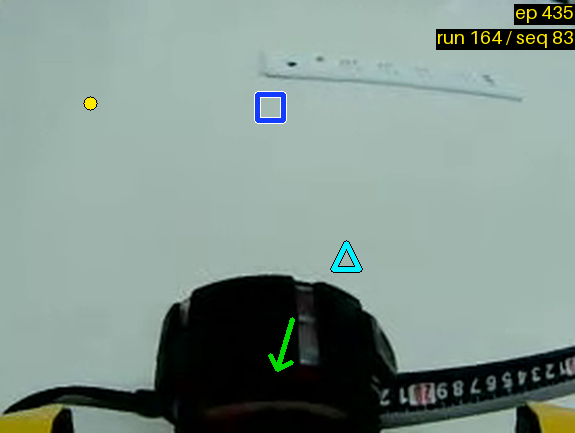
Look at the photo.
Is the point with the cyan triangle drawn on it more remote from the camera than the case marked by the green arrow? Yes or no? yes
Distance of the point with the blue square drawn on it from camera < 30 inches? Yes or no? yes
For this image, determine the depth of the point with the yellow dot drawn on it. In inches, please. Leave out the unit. 14.0
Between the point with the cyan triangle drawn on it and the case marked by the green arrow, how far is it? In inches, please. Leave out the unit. 5.7
